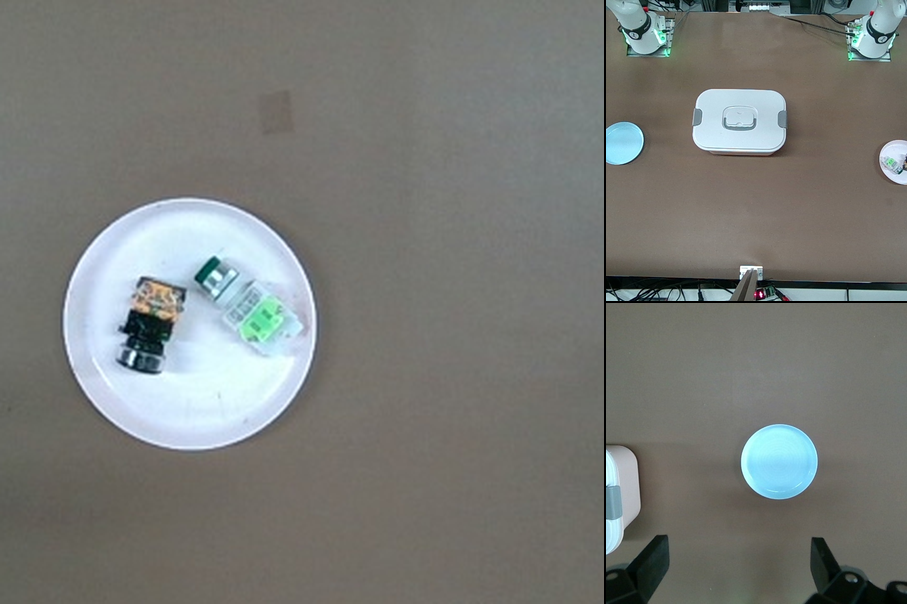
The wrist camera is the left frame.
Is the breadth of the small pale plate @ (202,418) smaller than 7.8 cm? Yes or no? No.
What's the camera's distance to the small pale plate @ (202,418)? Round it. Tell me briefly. Around 62 cm.
